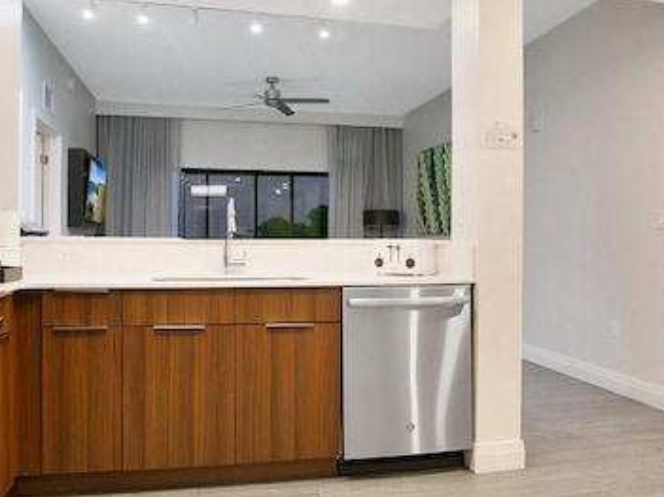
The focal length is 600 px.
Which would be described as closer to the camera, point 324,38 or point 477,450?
point 477,450

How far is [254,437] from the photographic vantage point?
106 inches

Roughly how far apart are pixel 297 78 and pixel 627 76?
12.4ft

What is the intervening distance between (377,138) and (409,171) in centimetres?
75

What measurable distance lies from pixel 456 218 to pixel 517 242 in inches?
14.1

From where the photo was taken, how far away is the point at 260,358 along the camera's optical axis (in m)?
2.71

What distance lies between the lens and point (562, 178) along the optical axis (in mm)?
4917

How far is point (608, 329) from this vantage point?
437 centimetres

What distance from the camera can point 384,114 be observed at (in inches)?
349

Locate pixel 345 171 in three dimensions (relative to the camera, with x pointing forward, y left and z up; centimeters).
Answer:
(896, -21, 116)

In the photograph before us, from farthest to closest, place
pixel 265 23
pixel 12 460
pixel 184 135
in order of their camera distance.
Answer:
pixel 184 135
pixel 265 23
pixel 12 460

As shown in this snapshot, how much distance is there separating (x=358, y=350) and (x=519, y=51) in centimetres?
169

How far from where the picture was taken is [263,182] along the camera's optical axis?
9.00 meters

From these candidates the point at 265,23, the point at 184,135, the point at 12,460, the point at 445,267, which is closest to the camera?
the point at 12,460

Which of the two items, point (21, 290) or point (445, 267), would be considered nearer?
point (21, 290)

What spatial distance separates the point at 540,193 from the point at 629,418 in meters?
2.25

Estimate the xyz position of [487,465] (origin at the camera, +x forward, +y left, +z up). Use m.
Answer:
(2.87, -0.76, -1.06)

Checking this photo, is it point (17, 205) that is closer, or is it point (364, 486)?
point (364, 486)

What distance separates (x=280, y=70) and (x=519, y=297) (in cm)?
450

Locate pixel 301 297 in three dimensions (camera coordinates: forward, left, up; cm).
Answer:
(276, 13, -23)

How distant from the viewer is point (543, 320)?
5.24 metres

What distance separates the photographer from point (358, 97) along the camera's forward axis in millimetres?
7754

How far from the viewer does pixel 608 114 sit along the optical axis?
4337 mm
